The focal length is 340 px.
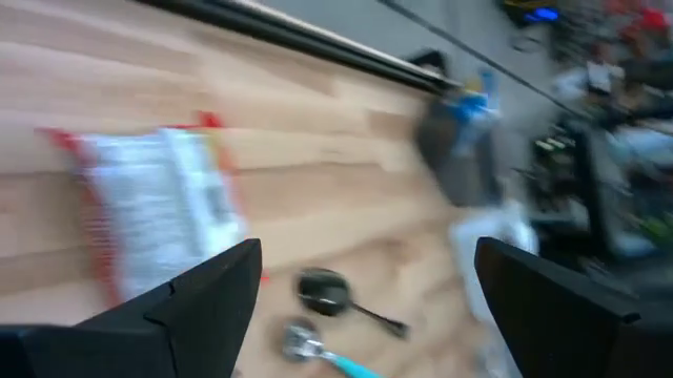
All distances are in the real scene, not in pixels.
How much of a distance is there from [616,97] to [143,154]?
5488mm

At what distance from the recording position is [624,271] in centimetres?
56.7

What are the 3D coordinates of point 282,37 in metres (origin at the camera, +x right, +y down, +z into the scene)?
(-0.060, -0.163, 0.356)

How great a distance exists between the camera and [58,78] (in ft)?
0.74

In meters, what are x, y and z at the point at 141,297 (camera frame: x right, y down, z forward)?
(-0.040, 0.021, 0.068)

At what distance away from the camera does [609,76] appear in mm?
4241

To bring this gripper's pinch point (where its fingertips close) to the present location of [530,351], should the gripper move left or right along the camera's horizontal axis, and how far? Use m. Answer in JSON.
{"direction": "right", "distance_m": 0.036}

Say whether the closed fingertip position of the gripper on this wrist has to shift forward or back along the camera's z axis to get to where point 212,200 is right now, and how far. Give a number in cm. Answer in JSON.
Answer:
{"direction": "forward", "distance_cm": 14.0}

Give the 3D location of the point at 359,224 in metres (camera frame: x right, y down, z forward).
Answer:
(0.024, 0.039, 0.413)

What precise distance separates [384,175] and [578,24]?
17.331ft

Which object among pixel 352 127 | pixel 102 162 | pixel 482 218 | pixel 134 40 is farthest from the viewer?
pixel 482 218

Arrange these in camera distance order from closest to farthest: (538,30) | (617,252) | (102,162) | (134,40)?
(102,162), (134,40), (617,252), (538,30)

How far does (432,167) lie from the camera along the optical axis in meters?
0.54

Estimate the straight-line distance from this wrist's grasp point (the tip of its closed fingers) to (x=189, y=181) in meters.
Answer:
0.17

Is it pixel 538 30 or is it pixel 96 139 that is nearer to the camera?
pixel 96 139

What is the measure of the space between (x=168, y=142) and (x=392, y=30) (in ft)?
7.27

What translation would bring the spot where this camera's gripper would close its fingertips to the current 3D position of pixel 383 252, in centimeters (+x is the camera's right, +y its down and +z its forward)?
(4.6, 5.8, 32.8)

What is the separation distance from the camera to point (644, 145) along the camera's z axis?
1170 mm

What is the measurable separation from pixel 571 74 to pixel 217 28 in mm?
5499

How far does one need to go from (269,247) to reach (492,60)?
3734 mm

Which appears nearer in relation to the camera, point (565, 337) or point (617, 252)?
point (565, 337)

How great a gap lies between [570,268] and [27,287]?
2.363 feet

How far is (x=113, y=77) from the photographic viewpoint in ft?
0.81

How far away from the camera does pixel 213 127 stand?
0.30 meters

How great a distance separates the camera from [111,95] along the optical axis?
0.806ft

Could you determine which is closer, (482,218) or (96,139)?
(96,139)

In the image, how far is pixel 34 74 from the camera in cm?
21.6
